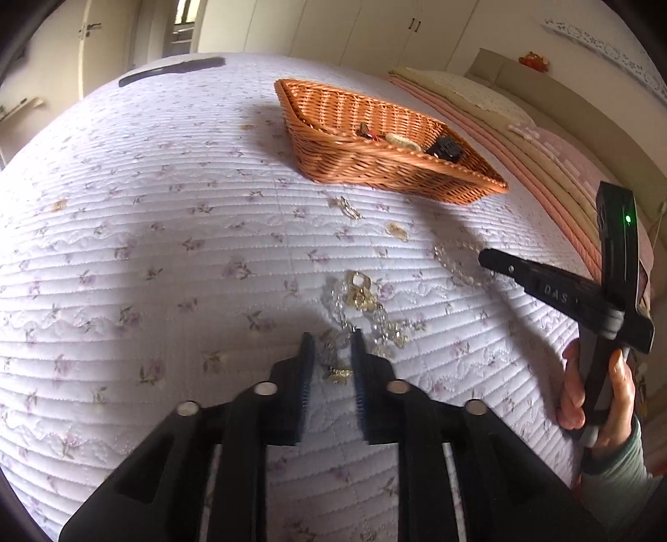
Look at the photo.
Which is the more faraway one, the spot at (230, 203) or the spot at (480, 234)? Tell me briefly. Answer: The spot at (480, 234) is further away.
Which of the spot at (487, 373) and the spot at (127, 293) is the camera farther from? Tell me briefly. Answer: the spot at (487, 373)
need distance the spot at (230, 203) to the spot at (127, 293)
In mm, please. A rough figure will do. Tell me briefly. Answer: It's about 100mm.
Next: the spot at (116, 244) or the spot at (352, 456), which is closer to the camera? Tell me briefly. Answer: It looks like the spot at (352, 456) is nearer.
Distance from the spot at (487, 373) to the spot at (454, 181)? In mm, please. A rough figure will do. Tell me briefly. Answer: roughly 198mm
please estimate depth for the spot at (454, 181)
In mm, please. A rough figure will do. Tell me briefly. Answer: Around 245mm.
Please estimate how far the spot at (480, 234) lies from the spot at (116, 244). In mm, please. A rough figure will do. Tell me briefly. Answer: About 352mm, straight-line.
